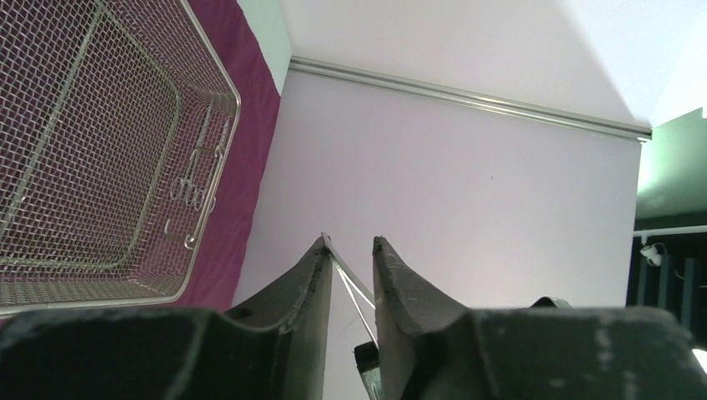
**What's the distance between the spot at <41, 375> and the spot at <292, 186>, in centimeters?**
88 centimeters

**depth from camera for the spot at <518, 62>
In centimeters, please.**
76 centimeters

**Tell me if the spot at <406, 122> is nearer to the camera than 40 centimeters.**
no

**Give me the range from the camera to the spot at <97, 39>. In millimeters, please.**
292 millimeters

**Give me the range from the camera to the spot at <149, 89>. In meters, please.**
0.37 meters

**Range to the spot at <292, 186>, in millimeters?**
895 millimeters

